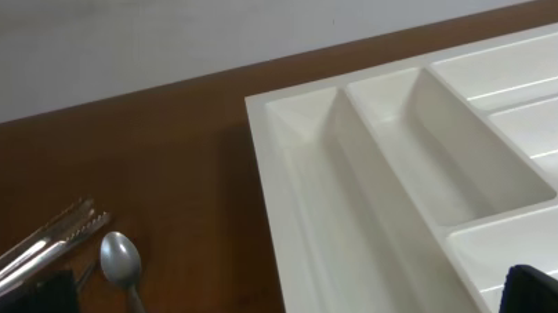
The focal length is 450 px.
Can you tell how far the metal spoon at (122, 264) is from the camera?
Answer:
Around 13.0 inches.
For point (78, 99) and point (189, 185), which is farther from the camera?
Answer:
Point (78, 99), it's more distant.
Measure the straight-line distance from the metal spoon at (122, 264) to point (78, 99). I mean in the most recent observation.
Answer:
About 14.4 inches apart.
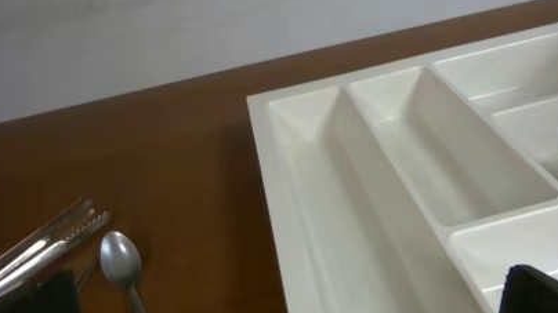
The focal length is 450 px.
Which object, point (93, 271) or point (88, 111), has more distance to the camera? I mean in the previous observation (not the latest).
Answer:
Point (88, 111).
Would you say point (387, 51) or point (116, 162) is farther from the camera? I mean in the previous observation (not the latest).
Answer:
Point (387, 51), I'd say.
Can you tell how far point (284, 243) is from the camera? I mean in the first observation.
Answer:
Roughly 10.6 inches from the viewpoint.
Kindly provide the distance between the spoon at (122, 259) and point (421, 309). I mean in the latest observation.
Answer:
It's about 8.2 inches.
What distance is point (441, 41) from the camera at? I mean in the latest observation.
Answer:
Looks like 22.4 inches.
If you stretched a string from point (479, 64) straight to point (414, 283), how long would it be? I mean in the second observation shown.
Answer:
Somewhere around 9.8 inches.
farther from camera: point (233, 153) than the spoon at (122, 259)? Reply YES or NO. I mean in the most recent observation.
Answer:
YES
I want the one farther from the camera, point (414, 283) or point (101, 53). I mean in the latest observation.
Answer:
That would be point (101, 53).
